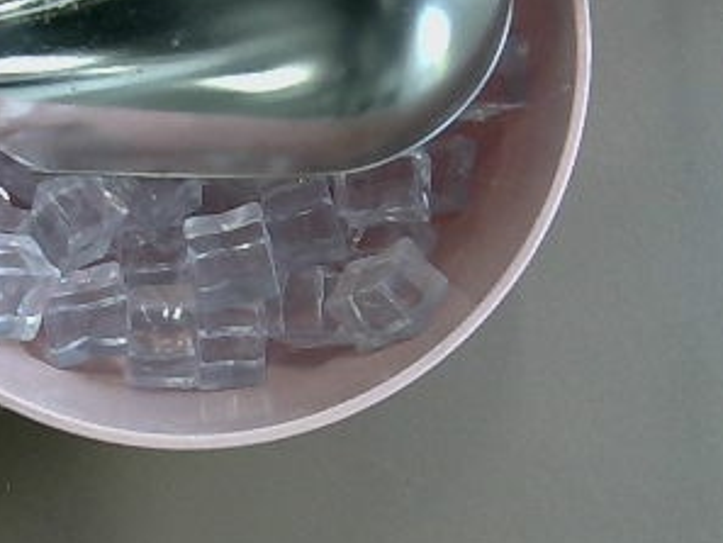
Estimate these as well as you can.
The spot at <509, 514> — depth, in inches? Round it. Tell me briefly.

The camera is separated from the spot at <509, 514> by 15 in.

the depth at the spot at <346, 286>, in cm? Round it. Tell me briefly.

Relative to the camera, the spot at <346, 286> sits at a depth of 31 cm.

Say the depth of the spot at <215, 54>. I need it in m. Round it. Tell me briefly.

Relative to the camera, the spot at <215, 54> sits at a depth of 0.28 m.

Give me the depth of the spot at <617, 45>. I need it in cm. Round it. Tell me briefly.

The camera sees the spot at <617, 45> at a depth of 39 cm.

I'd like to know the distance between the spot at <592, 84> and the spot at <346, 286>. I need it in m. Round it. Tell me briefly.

The spot at <592, 84> and the spot at <346, 286> are 0.13 m apart.

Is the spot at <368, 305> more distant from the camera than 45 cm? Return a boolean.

False

